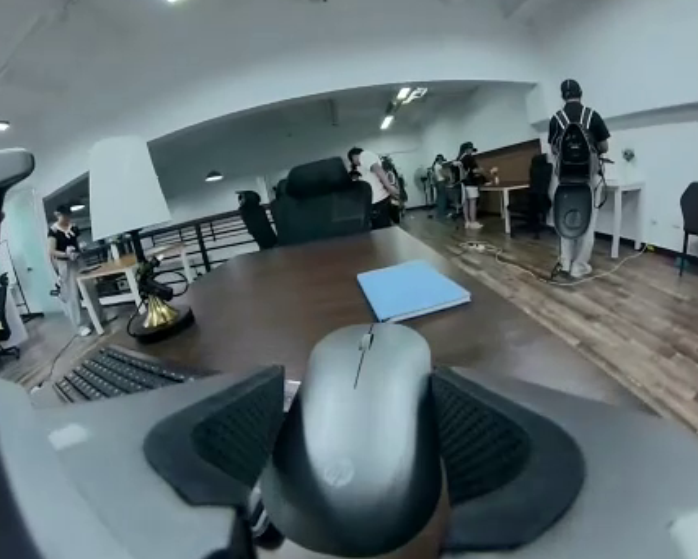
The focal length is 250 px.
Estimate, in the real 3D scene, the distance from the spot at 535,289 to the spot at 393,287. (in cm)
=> 223.2
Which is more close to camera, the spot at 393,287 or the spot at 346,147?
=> spot at 393,287
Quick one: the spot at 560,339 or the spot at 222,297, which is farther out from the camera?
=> spot at 222,297
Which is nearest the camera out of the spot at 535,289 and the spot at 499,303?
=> spot at 499,303
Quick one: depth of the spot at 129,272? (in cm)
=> 199.3
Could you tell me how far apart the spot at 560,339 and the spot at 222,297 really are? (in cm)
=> 69.8
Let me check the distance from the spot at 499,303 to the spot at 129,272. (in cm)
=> 291.3
